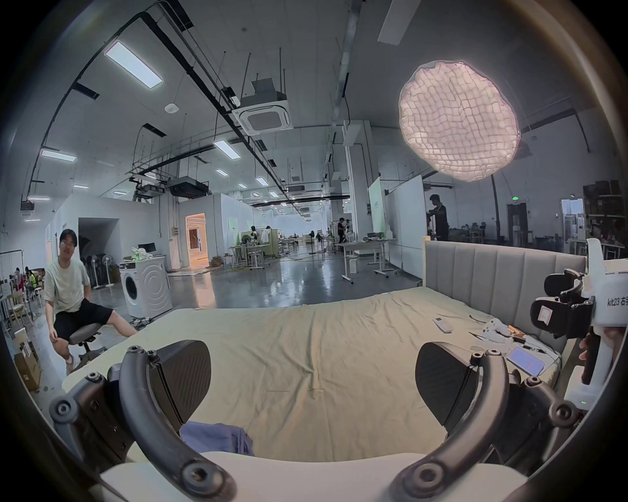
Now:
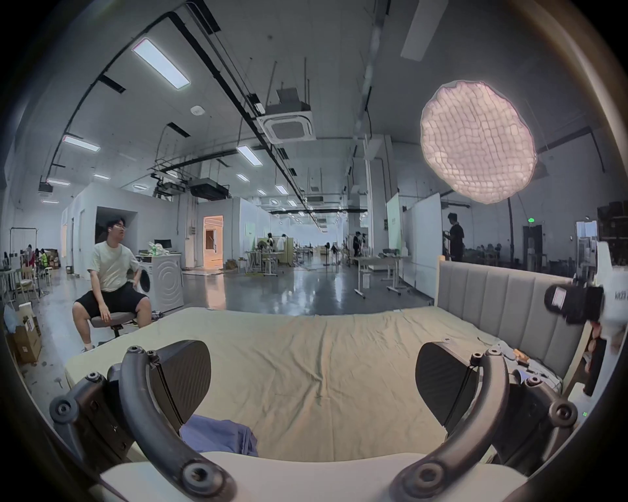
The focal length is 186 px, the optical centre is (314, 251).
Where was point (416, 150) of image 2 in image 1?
[396, 134]
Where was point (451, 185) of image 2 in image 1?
[433, 164]
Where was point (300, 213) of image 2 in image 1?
[283, 203]
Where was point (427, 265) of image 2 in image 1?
[413, 246]
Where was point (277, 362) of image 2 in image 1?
[267, 357]
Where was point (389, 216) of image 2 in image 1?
[372, 200]
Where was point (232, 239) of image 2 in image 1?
[215, 235]
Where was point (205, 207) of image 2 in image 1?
[186, 206]
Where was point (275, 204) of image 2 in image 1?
[256, 197]
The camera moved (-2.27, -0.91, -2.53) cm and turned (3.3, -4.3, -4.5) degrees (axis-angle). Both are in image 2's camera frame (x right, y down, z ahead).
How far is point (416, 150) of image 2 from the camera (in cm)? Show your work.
Same point in image 1: (396, 134)
Lens distortion: too large to triangulate
Depth by eye ~ 613.2 cm
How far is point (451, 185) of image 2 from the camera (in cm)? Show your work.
Same point in image 1: (433, 164)
Lens distortion: too large to triangulate
Depth by eye ~ 113.1 cm
